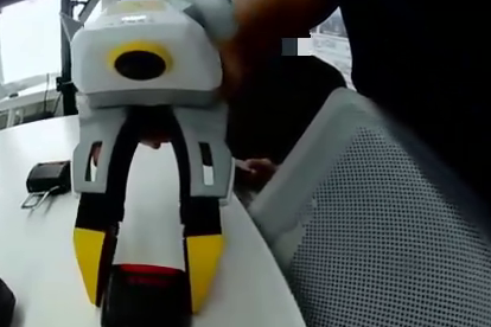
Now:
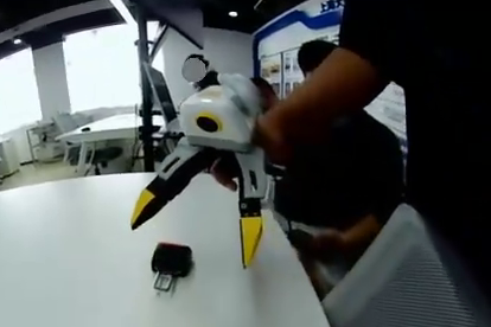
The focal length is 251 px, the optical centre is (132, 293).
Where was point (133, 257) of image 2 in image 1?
[13, 187]
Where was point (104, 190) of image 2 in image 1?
[8, 138]
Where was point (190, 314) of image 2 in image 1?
[60, 229]
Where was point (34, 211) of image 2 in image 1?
out of view
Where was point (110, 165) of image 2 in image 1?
hidden
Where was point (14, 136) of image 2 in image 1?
out of view
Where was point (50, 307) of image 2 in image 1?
out of view
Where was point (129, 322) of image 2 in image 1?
out of view
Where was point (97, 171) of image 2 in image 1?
hidden
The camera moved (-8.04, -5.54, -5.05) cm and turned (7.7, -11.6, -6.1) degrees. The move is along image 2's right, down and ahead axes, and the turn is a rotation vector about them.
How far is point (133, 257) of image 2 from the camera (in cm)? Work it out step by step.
Match in image 1: (13, 187)
Lens distortion: too large to triangulate
Estimated depth ≈ 36.4 cm
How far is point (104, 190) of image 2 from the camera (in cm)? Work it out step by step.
Match in image 1: (8, 138)
Lens distortion: too large to triangulate
Estimated depth ≈ 57.4 cm
